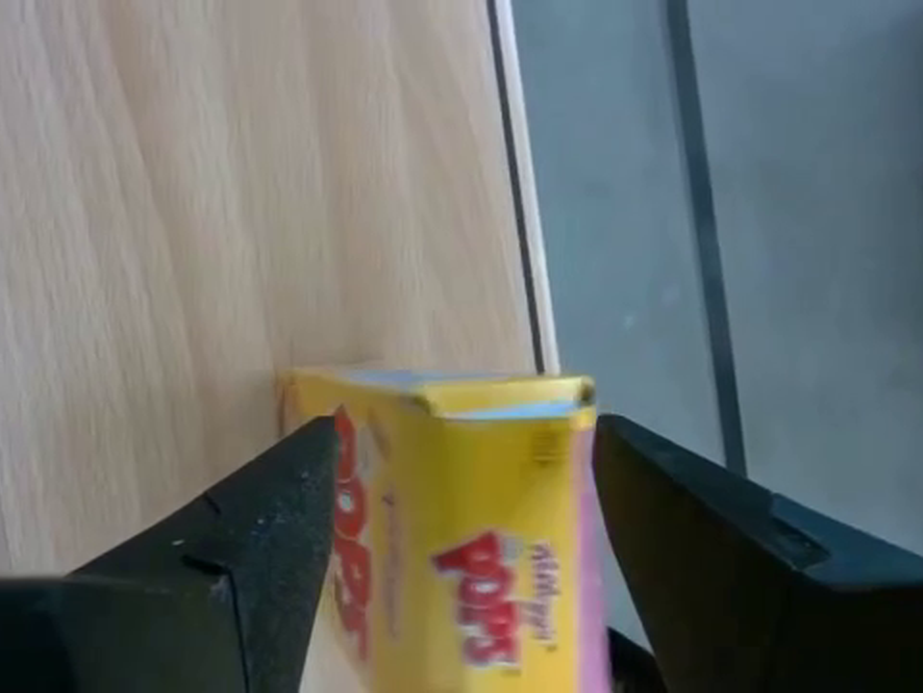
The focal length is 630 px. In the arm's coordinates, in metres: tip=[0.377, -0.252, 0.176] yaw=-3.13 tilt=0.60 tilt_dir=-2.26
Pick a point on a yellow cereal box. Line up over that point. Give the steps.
Yellow cereal box: at (462, 584)
Going straight down, the gripper lands at: (485, 448)
Error right in the picture ~ -0.001 m
Error up in the picture ~ -0.025 m
Picture right, in the arm's axes = (cos(yaw), sin(yaw)) = (cos(-3.13), sin(-3.13)) = (-1.000, -0.012)
Picture up, in the arm's axes = (-sin(yaw), cos(yaw)) = (0.012, -1.000)
Move = error right * picture right + error up * picture up = -0.001 * (-1.000, -0.012) + (-0.025) * (0.012, -1.000) = (0.001, 0.025) m
New position = tip + move = (0.377, -0.252) + (0.001, 0.025) = (0.378, -0.227) m
Distance to move = sqrt(0.001**2 + 0.025**2) = 0.025 m
Lined up to begin with (within 0.02 m)? 0.025 >= 0.02, so no
